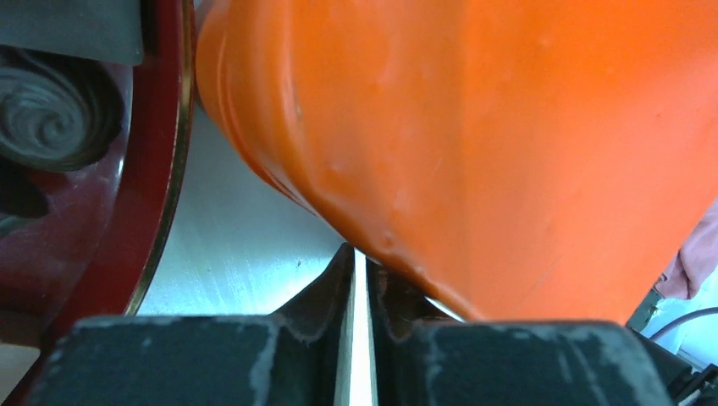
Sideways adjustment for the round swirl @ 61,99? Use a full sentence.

The side-to-side move that centers the gripper on the round swirl @ 61,99 is 60 mm left.

